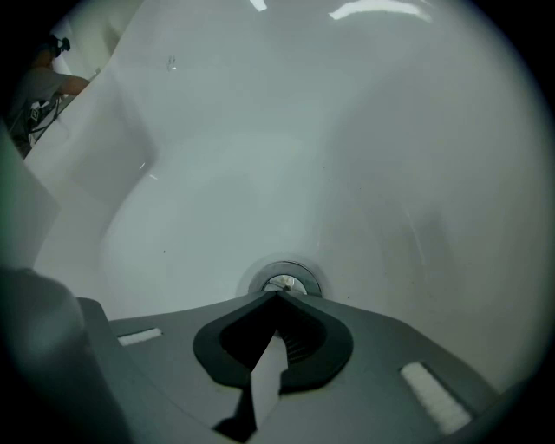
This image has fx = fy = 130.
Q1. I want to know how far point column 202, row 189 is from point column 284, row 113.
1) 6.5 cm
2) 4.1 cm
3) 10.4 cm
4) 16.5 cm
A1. 4

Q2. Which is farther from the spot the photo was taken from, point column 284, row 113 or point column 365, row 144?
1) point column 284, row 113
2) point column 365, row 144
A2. 1

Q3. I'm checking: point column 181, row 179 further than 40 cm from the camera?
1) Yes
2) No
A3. 2

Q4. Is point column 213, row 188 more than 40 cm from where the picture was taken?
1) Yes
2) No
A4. 2

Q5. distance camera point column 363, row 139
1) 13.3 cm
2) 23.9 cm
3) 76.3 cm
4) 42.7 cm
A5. 1

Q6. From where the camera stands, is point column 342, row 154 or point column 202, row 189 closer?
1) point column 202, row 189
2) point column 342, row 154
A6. 2

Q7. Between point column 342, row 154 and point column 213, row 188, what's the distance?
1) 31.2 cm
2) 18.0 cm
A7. 2

